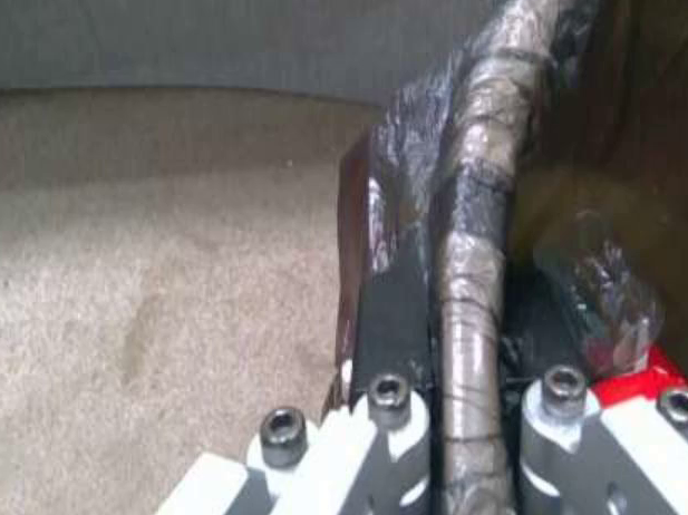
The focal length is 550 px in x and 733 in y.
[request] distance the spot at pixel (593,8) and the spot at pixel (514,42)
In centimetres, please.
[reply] 2.9 cm
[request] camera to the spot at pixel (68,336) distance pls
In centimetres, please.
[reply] 55.3 cm
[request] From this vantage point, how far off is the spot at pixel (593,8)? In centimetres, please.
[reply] 13.6 cm
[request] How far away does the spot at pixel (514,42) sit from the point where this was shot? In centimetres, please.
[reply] 12.6 cm
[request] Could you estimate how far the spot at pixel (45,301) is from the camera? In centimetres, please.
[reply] 57.2 cm
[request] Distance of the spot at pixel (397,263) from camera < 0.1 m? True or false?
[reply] false
